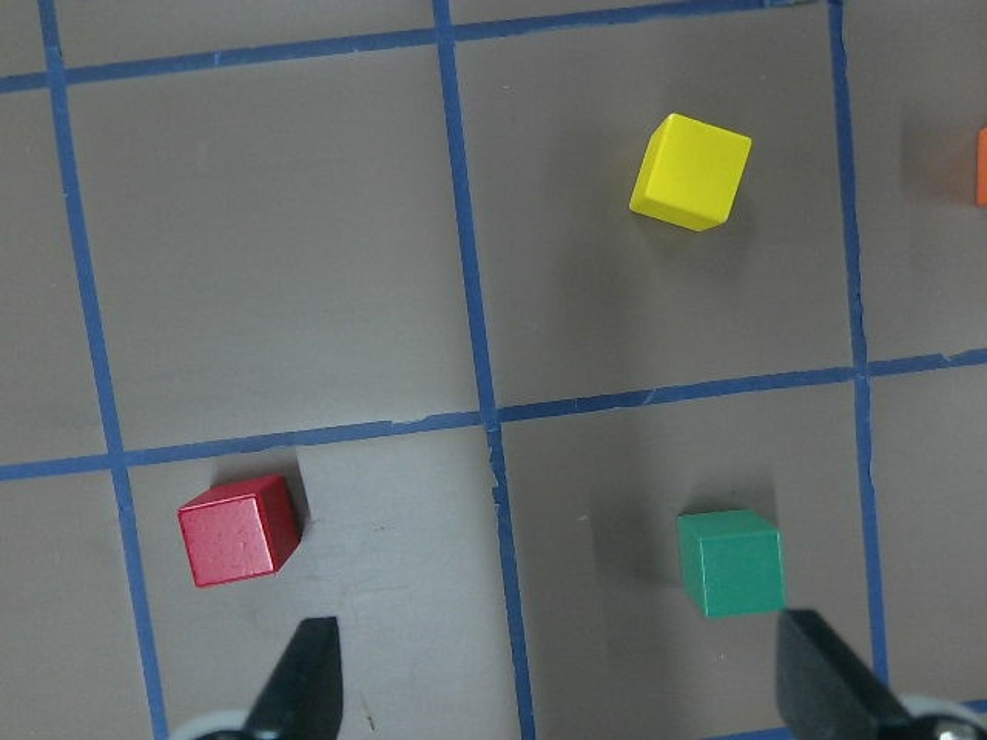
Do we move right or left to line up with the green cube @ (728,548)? right
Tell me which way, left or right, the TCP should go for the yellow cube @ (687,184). right
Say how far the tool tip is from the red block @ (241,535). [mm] 296 mm
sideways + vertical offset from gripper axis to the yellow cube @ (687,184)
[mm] right: 91 mm and up: 135 mm
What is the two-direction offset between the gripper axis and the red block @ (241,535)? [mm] left: 160 mm and down: 63 mm
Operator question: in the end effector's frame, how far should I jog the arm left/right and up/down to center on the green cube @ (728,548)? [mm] right: 120 mm and down: 73 mm
